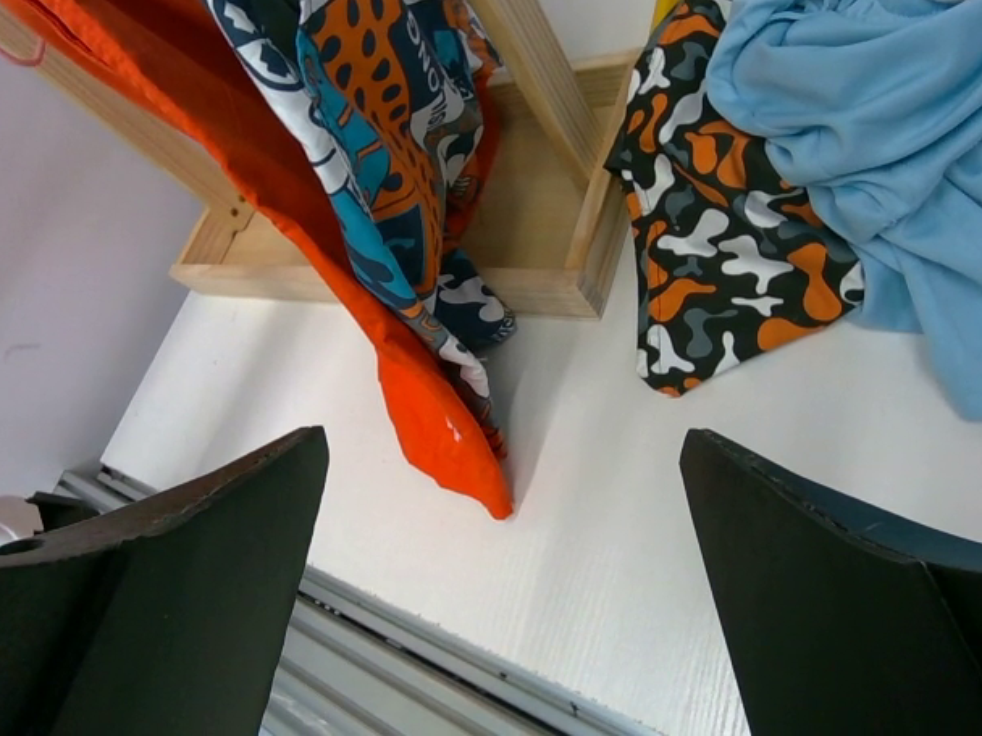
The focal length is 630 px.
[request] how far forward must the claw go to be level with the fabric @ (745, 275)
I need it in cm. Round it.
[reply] 20 centimetres
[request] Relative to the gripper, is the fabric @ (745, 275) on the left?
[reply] no
